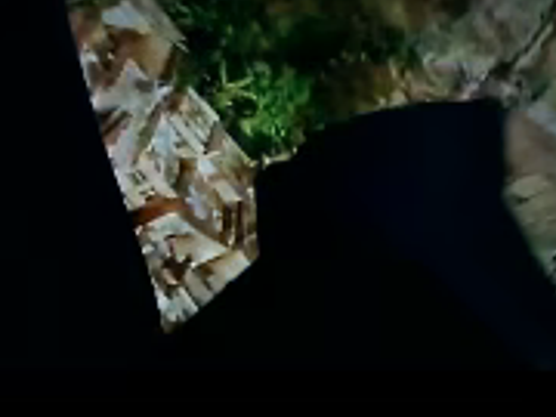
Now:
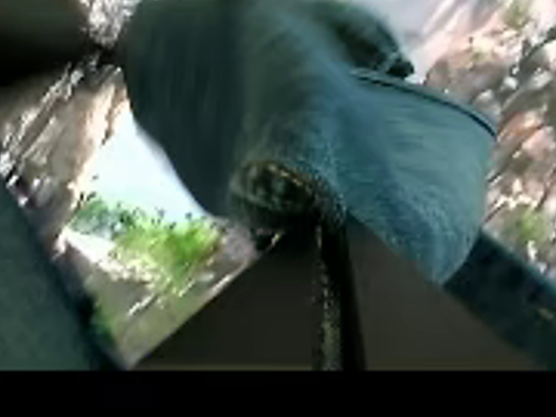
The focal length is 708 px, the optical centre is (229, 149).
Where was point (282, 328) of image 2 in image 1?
on the gripper
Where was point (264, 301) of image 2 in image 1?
on the gripper
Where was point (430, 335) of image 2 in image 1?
on the gripper
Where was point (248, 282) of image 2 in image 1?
on the gripper
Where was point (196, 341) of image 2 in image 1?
on the gripper
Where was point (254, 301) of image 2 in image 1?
on the gripper
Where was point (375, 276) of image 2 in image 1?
on the gripper
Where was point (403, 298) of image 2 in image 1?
on the gripper
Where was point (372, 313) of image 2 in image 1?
on the gripper
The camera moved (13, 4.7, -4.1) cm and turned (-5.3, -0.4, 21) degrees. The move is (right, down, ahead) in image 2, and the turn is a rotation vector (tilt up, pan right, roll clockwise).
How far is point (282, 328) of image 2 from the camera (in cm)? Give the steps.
Match in image 1: it moves with the camera, so can't triangulate
Estimated depth ≈ 10.7 cm
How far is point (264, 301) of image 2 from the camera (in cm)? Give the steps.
Match in image 1: it moves with the camera, so can't triangulate
Estimated depth ≈ 11.6 cm
